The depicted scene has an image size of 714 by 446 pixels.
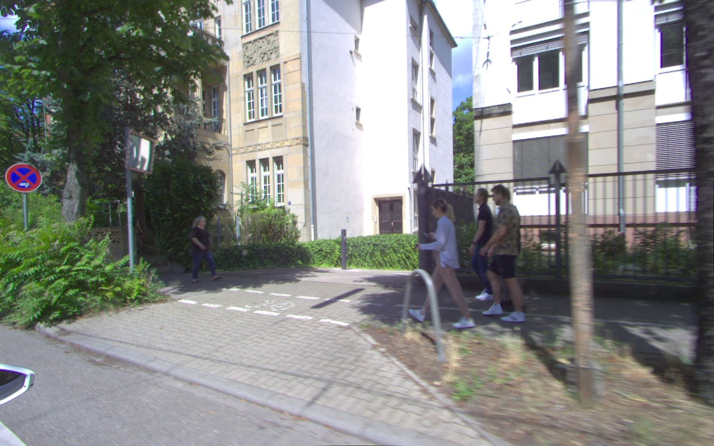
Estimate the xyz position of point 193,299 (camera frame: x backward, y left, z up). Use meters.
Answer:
(-7.33, 3.30, -1.34)

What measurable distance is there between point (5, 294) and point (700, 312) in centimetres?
1120

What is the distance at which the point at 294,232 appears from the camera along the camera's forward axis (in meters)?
16.3

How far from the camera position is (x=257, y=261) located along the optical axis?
12.0 m

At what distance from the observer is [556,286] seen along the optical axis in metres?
6.35

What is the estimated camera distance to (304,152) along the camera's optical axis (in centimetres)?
1625

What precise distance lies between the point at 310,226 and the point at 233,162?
5.41 m

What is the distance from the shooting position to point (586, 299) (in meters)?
6.05

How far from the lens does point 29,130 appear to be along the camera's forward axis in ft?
94.4

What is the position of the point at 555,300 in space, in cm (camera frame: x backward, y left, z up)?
(-609, -330, -113)

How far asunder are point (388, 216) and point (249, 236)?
420 inches

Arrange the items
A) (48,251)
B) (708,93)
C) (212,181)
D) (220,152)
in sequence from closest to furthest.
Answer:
(708,93)
(48,251)
(212,181)
(220,152)

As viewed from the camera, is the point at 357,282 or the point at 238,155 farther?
the point at 238,155

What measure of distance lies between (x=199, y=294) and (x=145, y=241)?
7422mm

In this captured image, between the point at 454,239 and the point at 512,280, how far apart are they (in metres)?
0.96

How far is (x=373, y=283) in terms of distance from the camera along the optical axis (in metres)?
8.37

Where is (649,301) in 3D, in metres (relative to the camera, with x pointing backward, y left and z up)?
(-5.76, -4.60, -1.08)

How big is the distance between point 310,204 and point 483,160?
7707mm

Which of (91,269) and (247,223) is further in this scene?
(247,223)

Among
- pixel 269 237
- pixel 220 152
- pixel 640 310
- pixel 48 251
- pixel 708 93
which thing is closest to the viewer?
pixel 708 93

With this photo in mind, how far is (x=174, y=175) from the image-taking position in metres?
10.3

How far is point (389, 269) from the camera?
14864 millimetres

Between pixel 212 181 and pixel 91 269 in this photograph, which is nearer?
pixel 91 269
